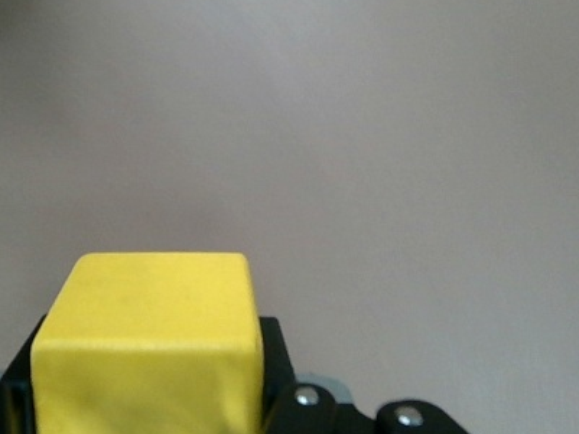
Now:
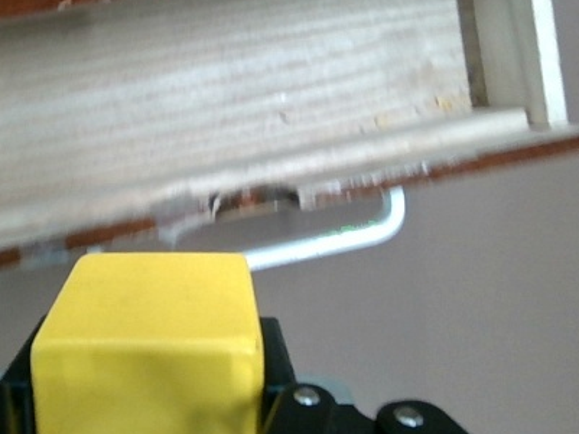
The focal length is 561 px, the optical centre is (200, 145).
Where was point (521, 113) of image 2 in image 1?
out of view
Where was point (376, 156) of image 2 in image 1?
out of view
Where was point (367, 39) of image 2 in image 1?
out of view
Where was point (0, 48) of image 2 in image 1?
out of view
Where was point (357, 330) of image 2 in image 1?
[161, 79]
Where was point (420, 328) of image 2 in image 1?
[245, 41]
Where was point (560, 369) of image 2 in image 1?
[467, 21]
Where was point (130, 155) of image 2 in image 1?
out of view
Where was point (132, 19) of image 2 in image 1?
out of view
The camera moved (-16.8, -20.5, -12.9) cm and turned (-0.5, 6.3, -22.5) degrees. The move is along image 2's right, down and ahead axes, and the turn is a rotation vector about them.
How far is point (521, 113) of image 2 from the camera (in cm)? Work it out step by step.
Match in image 1: out of view, so can't triangulate
Depth by eye ≈ 29.1 cm
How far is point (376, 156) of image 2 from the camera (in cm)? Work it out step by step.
Match in image 1: out of view, so can't triangulate
Depth by eye ≈ 28.0 cm
